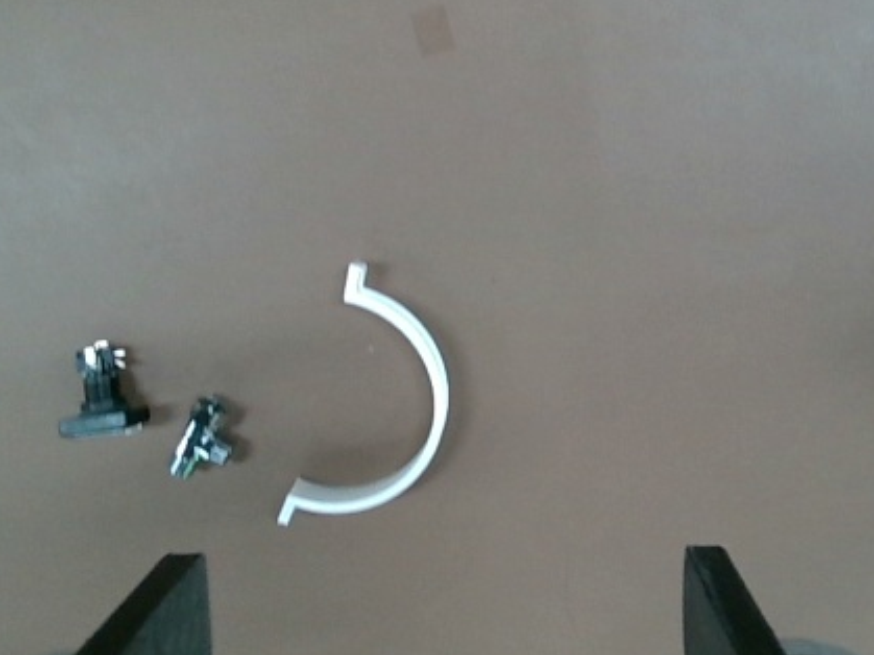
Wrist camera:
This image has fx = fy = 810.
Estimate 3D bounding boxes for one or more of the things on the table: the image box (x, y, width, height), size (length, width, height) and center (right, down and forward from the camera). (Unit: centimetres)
black metal connector: [58, 340, 92, 98]; [6.4, 5.7, 2.1]; [-23.7, 4.2, 60.0] cm

